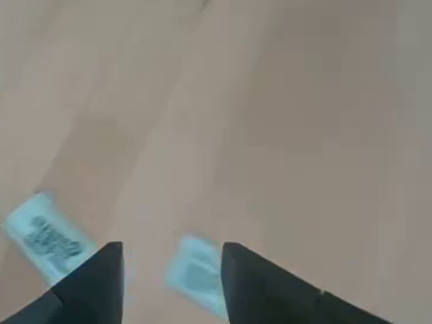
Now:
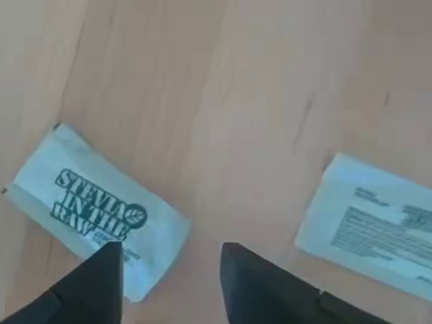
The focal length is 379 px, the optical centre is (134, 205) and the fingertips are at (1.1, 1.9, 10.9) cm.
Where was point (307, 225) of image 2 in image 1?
[171, 270]
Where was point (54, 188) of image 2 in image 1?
[30, 225]
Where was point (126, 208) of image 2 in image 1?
[71, 243]
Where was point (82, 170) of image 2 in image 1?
[49, 217]
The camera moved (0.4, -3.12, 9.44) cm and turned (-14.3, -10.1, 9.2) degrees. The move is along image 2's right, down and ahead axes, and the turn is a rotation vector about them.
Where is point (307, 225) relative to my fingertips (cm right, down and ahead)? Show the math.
In image 1: (171, 270)
Lens distortion: small
Without the rotation = (171, 270) rotated by (14.3, 10.1, -9.2) degrees = (242, 163)
Disparity in x = 242 - 307 = -65 px
Pixels from centre = 242 - 134 = 108 px
Depth = (focal length · move right - pixels from centre · move ahead) / disparity = (379 · 0.4 - 108 · 9.44) / (-65) = (151.6 - 1019.52) / (-65) = -867.92 / (-65) = 13.4 cm
Right of the camera = (x - centre x) · depth / focal length = (307 - 134) · 13.4 / 379 = 6.1 cm
Down from the camera = (y - centre y) · depth / focal length = (225 - 205) · 13.4 / 379 = 0.7 cm
From the fingertips = (right, down, depth) - fingertips = (6.1, 0.7, 13.4) - (1.1, 1.9, 10.9) = (5.0, -1.2, 2.5) cm
If I closed now, would that point be between the fingertips? no
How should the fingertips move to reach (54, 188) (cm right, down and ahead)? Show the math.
In image 1: (30, 225)
Lens distortion: small
Without the rotation = (30, 225) rotated by (14.3, 10.1, -9.2) degrees = (95, 141)
Disparity in y = 141 - 188 = -47 px
Pixels from centre = 141 - 205 = -64 px
Depth = (focal length · move down - pixels from centre · move ahead) / disparity = (379 · (-3.12) - (-64) · 9.44) / (-47) = (-1182.48 - (-604.16)) / (-47) = -578.32 / (-47) = 12.3 cm
Right of the camera = (x - centre x) · depth / focal length = (54 - 134) · 12.3 / 379 = -2.6 cm
Down from the camera = (y - centre y) · depth / focal length = (188 - 205) · 12.3 / 379 = -0.6 cm
From the fingertips = (right, down, depth) - fingertips = (-2.6, -0.6, 12.3) - (1.1, 1.9, 10.9) = (-3.7, -2.5, 1.4) cm
If I closed now, would that point be between the fingertips? no
